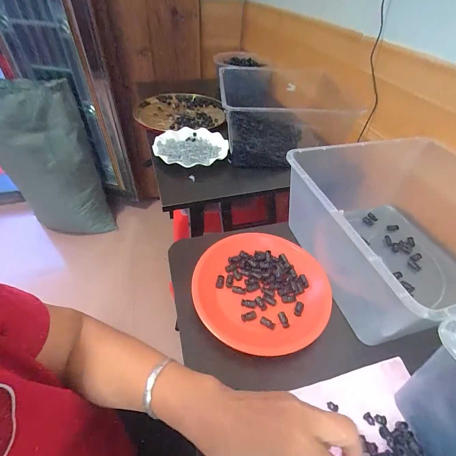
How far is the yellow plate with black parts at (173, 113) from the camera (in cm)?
86.1
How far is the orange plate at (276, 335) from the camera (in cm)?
38.5
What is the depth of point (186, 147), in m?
0.658
